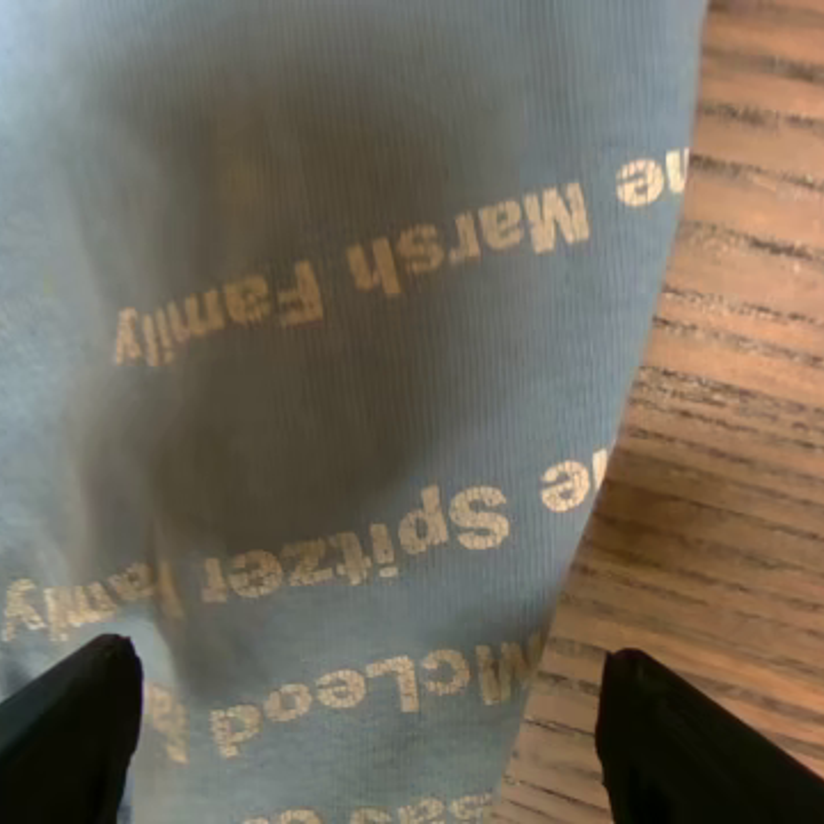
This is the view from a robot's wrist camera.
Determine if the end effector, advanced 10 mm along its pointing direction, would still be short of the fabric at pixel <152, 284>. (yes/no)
yes
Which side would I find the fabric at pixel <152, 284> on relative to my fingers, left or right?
left
